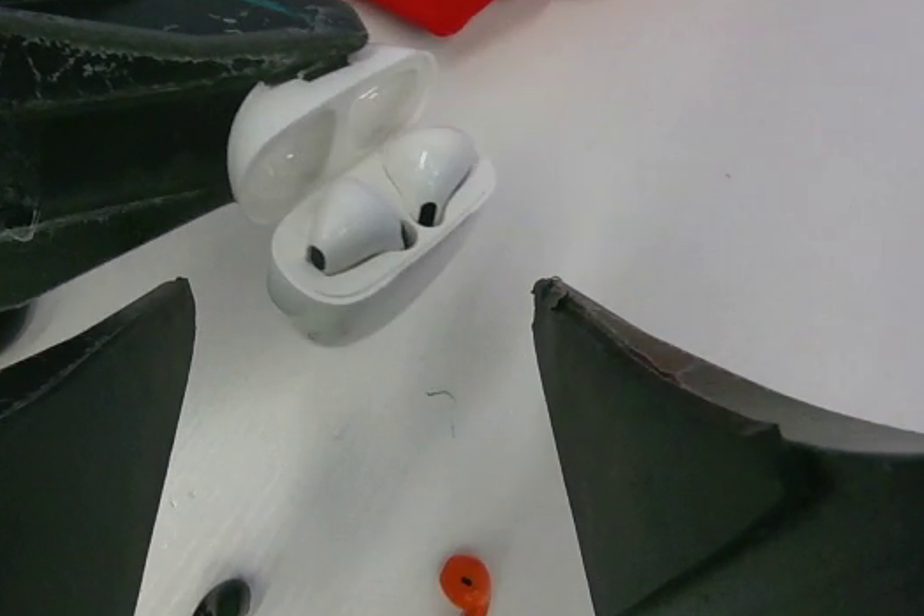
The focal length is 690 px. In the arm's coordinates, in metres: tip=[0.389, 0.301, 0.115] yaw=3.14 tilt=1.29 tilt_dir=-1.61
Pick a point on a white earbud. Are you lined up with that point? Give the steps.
White earbud: pixel (428, 164)
Where the gripper would land if it went straight down: (362, 292)
Offset right in the picture ≈ 0.005 m
Offset up in the picture ≈ 0.007 m
Picture right, in the arm's axes = (cos(yaw), sin(yaw)) = (cos(3.14), sin(3.14)) = (-1.000, 0.002)
Picture up, in the arm's axes = (-sin(yaw), cos(yaw)) = (-0.002, -1.000)
Move = offset right × picture right + offset up × picture up = 0.005 × (-1.000, 0.002) + 0.007 × (-0.002, -1.000) = (-0.005, -0.007) m
New position = tip + move = (0.389, 0.301) + (-0.005, -0.007) = (0.384, 0.294) m
Length of the move = √((-0.005)² + (-0.007)²) = 0.009 m
Lined up (within 0.02 m)? 0.009 < 0.02, so yes
